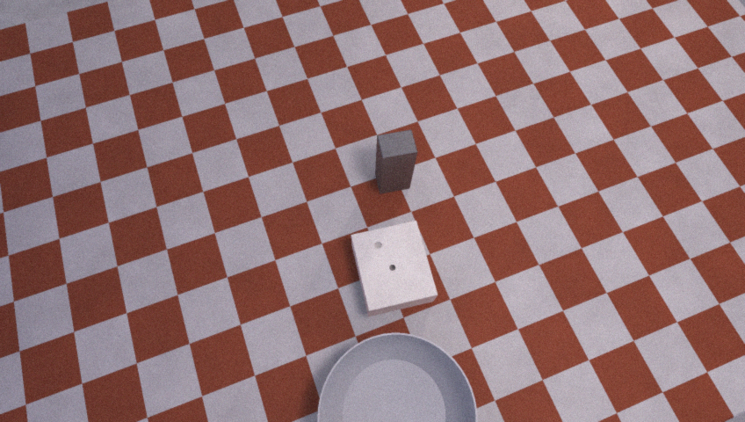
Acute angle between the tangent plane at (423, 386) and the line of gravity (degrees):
90 degrees
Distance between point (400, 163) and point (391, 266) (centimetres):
12 centimeters
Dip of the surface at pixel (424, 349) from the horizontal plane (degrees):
74 degrees
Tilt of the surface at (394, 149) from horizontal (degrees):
0 degrees
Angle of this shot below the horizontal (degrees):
68 degrees
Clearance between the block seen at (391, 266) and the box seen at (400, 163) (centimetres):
5 centimeters
